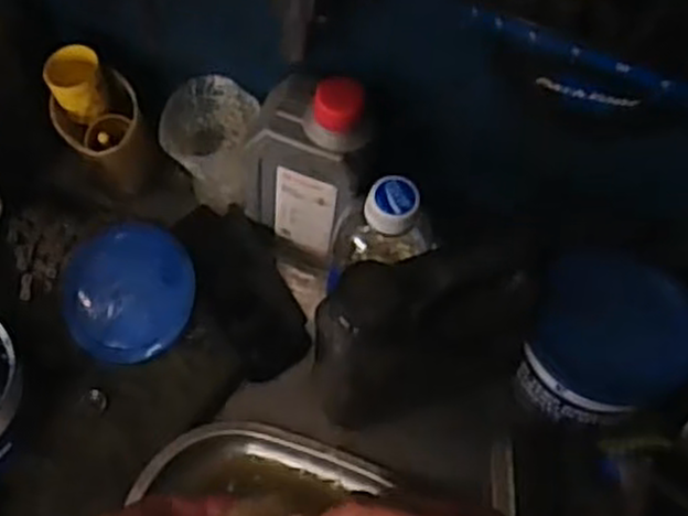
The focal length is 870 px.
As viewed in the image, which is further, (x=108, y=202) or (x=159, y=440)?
(x=108, y=202)

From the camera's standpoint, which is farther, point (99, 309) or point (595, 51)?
point (99, 309)

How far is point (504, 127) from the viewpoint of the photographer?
54.7 cm

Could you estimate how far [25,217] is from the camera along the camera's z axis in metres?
0.654

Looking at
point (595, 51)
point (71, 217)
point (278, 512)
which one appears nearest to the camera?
point (595, 51)

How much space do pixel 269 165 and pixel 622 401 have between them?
0.273 m

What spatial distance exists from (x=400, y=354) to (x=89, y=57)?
1.009 feet

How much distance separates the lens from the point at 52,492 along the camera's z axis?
0.564m

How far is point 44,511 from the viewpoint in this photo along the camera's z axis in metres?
0.557

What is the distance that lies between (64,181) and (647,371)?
0.447 metres

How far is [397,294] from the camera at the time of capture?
1.491 feet

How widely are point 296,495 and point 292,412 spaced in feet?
0.449

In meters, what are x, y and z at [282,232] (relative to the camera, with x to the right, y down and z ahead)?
(-0.046, -0.019, 0.645)

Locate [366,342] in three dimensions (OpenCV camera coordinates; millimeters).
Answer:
(11, 45, 467)

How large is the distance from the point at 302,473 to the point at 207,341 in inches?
4.48

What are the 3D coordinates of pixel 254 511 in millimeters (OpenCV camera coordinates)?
(-48, 135, 459)

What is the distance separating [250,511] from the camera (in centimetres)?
46.0

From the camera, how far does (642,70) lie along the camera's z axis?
15.73 inches

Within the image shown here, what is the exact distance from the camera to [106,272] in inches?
24.35

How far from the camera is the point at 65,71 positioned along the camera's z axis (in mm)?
601

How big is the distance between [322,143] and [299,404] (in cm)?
19.7

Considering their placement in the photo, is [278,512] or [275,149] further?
[275,149]

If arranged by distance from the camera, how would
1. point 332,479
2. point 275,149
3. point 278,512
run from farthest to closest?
1. point 332,479
2. point 275,149
3. point 278,512
